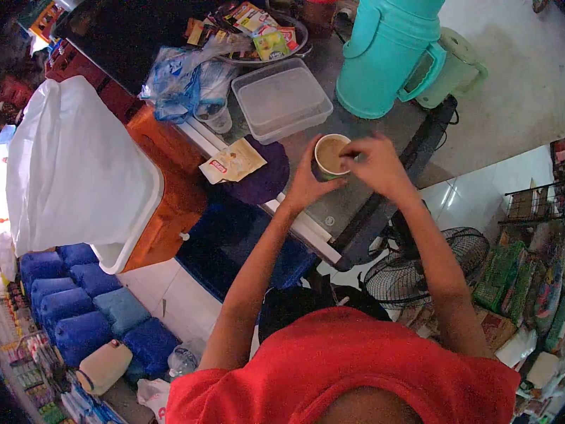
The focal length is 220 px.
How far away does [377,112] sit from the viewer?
464 mm

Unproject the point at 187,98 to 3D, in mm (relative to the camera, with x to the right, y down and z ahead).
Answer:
(-241, -281, 451)

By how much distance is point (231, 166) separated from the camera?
0.447 meters

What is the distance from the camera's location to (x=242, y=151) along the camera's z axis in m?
0.461

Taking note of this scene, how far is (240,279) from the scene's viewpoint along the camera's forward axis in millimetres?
358

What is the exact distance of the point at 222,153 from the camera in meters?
0.451

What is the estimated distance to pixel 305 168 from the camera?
0.397 metres

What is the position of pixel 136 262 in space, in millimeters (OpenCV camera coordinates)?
(-443, 153, 537)

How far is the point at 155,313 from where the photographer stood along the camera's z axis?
135.3cm

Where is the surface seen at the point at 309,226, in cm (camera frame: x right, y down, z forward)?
(5.7, 3.0, 45.6)

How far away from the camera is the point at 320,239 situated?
17.62 inches

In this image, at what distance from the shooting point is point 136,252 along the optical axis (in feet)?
1.670
